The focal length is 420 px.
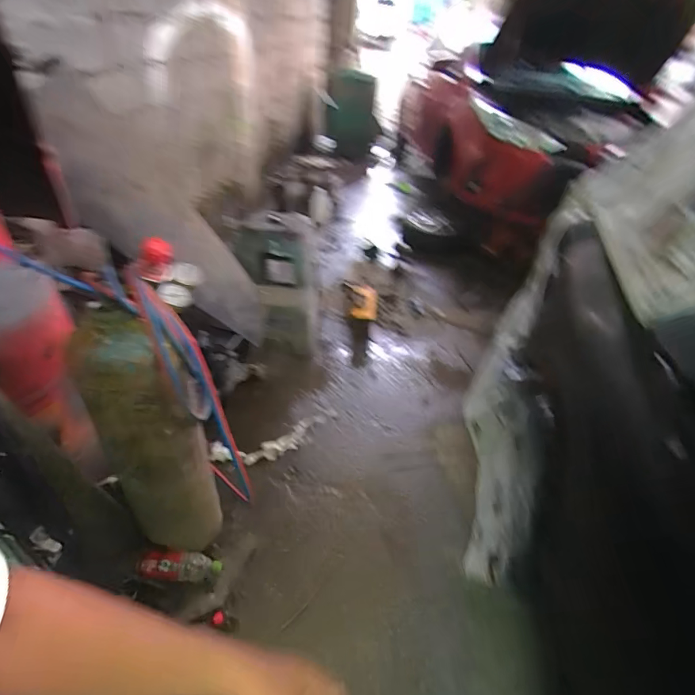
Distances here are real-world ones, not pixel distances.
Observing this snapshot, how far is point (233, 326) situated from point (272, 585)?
3.295 ft

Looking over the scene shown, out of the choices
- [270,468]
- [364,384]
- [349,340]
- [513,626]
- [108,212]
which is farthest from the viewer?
[349,340]

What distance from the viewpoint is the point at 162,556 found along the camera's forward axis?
4.349ft

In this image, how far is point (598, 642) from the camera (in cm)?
111.8

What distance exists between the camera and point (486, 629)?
125.4cm

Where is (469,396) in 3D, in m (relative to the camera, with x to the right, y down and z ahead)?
(0.539, 0.214, 1.867)

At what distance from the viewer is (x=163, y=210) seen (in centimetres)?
151.8

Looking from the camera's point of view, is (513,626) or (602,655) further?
(513,626)

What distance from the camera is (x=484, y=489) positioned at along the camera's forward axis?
1433 mm

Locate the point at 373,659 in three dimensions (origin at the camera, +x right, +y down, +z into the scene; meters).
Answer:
(0.077, 0.913, 1.240)

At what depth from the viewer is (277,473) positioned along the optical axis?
167.7 cm

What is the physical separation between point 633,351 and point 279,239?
1.628 m

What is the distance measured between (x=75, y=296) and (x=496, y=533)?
1631mm

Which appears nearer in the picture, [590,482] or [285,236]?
[590,482]

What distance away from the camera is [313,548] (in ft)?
4.814

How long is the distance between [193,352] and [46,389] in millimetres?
497

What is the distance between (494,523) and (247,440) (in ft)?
3.404

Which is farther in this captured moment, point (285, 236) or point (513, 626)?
point (285, 236)

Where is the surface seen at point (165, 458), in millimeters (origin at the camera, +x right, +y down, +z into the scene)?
(-480, 292, 1118)

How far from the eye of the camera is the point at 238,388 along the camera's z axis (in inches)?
74.99

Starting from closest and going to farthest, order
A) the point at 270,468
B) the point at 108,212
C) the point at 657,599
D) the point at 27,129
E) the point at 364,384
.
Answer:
the point at 27,129, the point at 657,599, the point at 108,212, the point at 270,468, the point at 364,384

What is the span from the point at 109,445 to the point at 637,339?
137.0 centimetres

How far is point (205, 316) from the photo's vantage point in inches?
69.10
